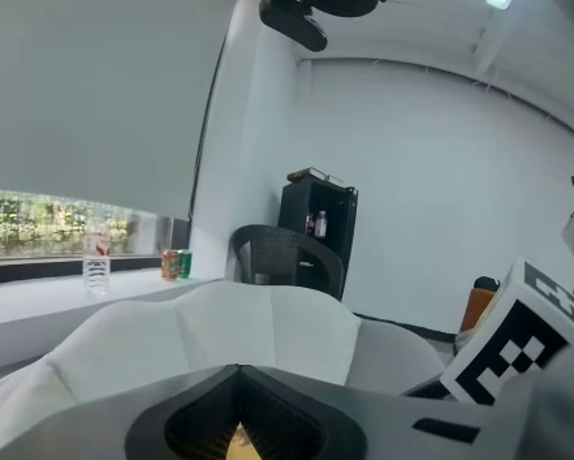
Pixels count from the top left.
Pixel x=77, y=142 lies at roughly 15.0in from the camera.
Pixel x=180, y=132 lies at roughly 33.7in from the camera.
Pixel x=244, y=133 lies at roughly 38.9in from the camera.
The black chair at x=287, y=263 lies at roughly 43.1in from the camera.
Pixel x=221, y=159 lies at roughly 39.1in from the camera.
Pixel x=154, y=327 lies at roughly 10.8in from the camera.
